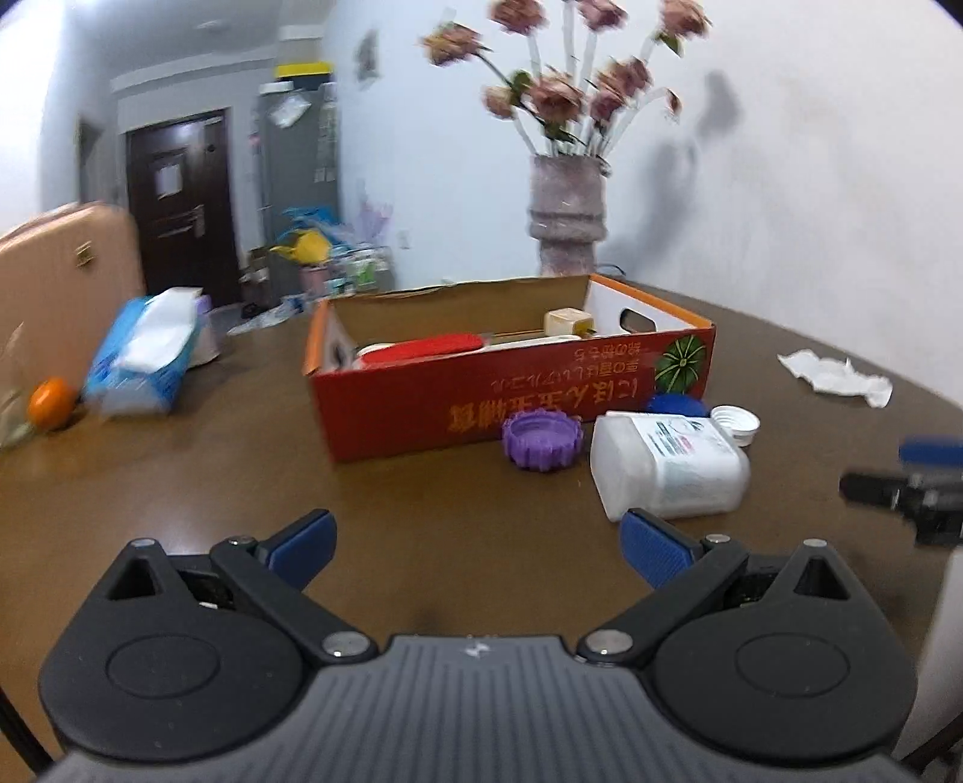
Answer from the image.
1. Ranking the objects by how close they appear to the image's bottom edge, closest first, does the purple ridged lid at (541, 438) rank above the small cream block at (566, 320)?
Yes.
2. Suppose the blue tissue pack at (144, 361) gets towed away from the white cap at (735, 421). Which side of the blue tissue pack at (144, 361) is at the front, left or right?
Left.
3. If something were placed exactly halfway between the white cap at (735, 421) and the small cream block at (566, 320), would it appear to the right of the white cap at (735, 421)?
No.
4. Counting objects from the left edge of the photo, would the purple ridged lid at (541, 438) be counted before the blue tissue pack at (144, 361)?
No.
